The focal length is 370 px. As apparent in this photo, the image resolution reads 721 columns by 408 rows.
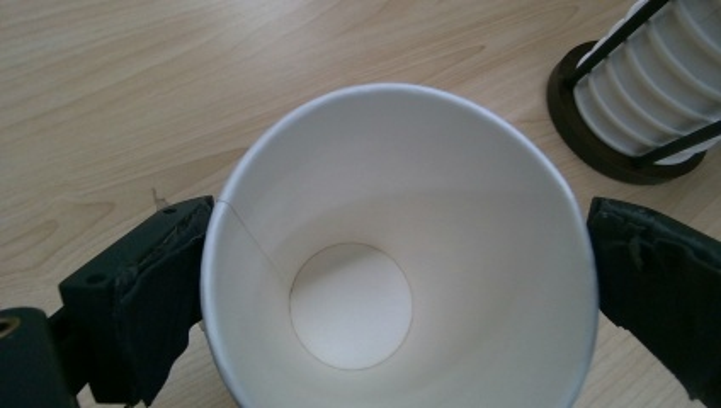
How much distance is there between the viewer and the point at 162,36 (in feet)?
0.723

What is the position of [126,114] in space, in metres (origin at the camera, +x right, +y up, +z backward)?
(-0.127, 0.049, -0.199)

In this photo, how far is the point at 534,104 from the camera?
244mm

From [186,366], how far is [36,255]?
0.087 m

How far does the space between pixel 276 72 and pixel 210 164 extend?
71 millimetres

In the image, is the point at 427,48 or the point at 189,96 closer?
the point at 189,96

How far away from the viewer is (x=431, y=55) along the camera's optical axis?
24.7 cm

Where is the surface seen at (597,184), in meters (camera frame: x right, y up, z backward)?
(0.147, 0.012, -0.228)

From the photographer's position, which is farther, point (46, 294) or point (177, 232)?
point (46, 294)

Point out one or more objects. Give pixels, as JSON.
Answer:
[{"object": "cup", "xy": [400, 255]}]

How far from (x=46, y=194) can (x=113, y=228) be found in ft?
0.122

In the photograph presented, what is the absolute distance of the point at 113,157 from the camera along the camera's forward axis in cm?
19.0

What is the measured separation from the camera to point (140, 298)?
62mm

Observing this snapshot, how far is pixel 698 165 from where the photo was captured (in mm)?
233

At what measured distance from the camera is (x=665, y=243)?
0.065m

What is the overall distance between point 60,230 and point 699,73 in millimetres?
308

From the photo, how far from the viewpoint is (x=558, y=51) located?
26.6cm
